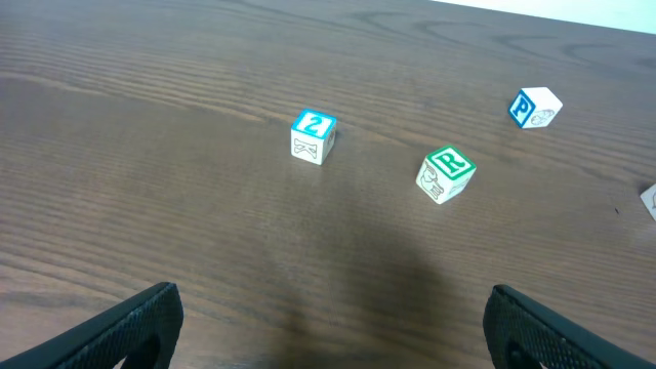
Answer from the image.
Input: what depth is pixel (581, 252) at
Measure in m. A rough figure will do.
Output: 0.25
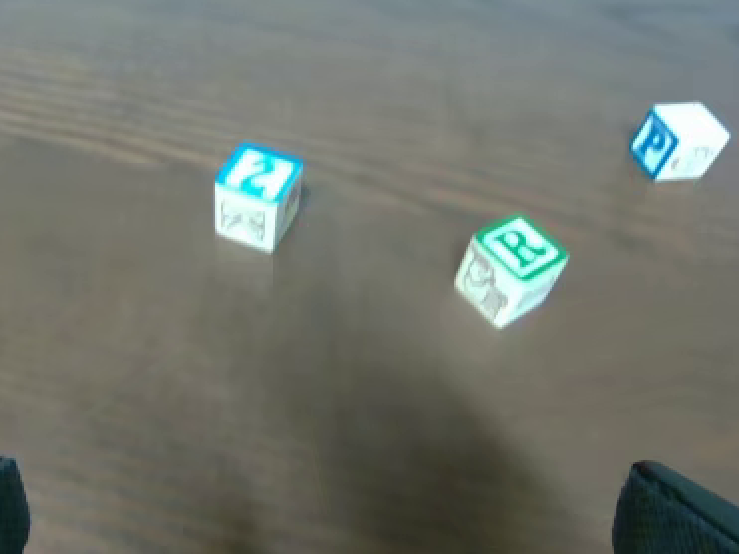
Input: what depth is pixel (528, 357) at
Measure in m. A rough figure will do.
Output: 0.27
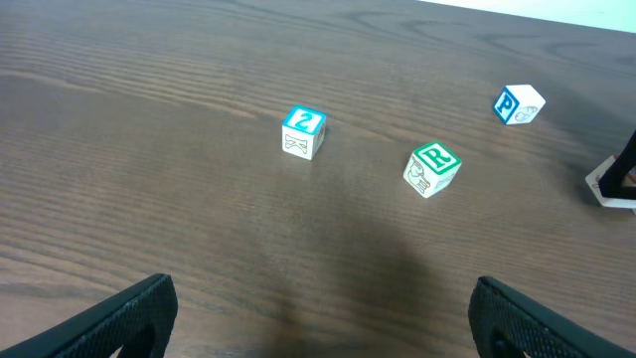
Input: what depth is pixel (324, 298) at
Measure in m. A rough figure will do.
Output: 0.21
